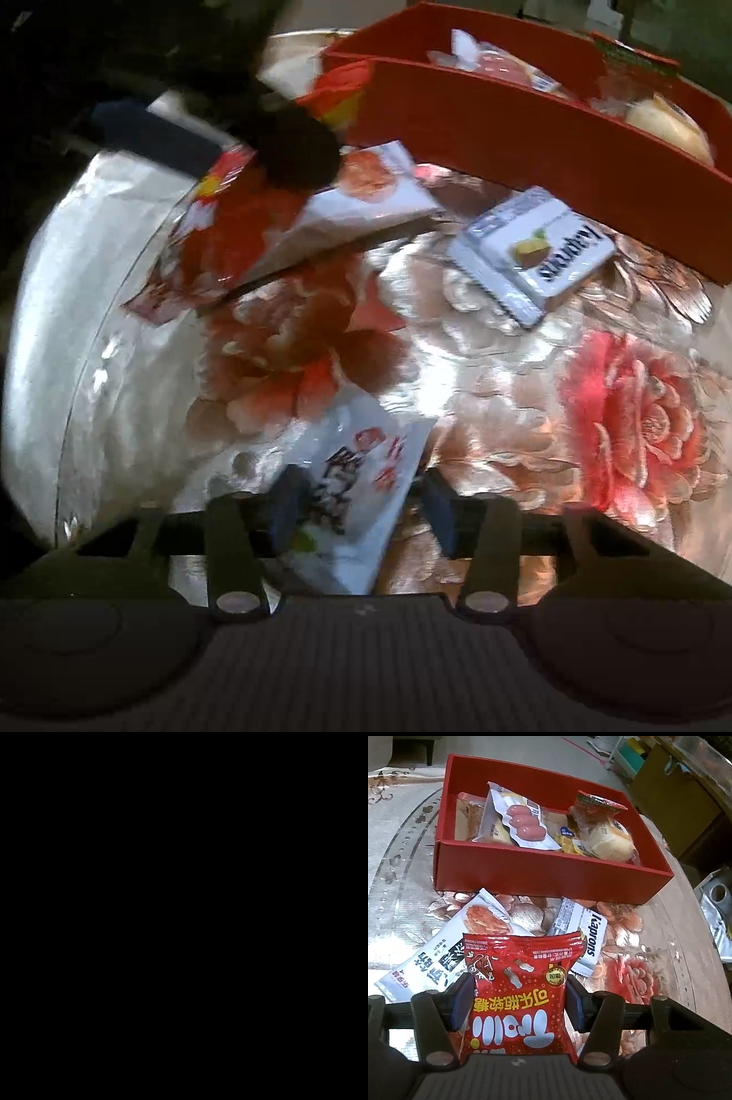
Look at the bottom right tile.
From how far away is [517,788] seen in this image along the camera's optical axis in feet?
1.19

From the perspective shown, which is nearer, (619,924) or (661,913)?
(619,924)

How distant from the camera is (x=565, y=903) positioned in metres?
0.29

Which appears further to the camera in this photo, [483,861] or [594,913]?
[594,913]

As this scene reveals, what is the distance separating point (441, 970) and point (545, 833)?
19.8 cm

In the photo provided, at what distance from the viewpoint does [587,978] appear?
0.28m

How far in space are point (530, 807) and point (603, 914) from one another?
171mm

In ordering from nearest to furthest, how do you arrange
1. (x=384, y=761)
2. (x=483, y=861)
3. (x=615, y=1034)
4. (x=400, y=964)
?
(x=615, y=1034) → (x=400, y=964) → (x=483, y=861) → (x=384, y=761)

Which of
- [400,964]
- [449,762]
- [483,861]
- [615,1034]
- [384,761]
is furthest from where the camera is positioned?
[384,761]

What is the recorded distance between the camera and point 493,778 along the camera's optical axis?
337 mm

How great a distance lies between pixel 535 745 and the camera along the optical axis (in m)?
1.21

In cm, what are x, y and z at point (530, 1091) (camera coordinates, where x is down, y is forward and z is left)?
(3.8, 4.9, 0.3)

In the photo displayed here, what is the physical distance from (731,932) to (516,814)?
63.8cm

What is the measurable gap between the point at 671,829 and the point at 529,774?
0.64 metres

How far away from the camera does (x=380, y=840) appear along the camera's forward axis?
26.1 cm

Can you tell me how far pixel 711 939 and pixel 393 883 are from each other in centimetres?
48.8

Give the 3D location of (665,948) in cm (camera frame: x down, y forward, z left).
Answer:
(4.3, 35.1, -16.4)

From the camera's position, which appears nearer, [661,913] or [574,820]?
[574,820]

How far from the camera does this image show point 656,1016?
0.08m

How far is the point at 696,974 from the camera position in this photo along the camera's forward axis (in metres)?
0.36

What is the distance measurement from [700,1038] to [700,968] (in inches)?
14.19

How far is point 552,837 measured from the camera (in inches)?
13.43

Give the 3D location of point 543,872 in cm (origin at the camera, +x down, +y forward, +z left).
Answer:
(-4.6, 26.9, 0.6)
